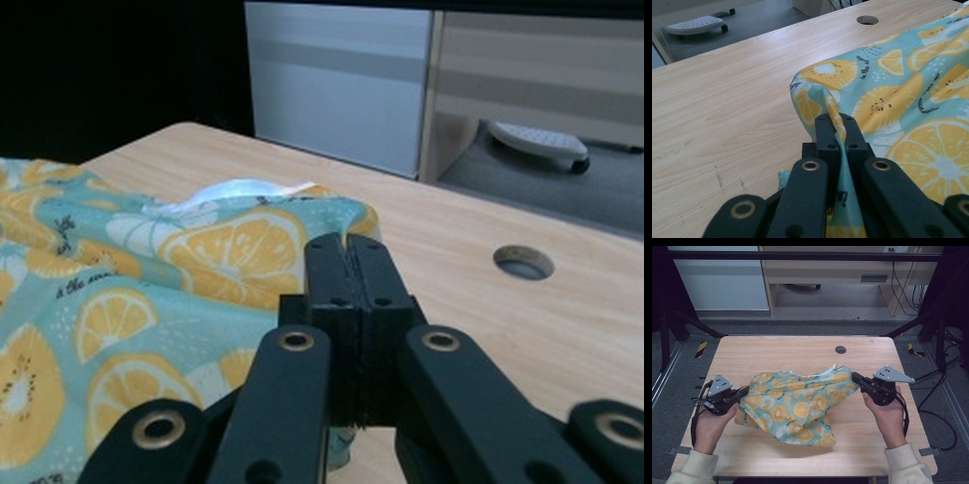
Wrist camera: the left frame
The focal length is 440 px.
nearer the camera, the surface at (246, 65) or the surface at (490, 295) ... surface at (490, 295)
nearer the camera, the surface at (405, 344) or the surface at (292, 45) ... surface at (405, 344)
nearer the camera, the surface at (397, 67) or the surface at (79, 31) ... surface at (79, 31)
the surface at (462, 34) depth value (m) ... 1.28
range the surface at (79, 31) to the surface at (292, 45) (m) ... 0.73
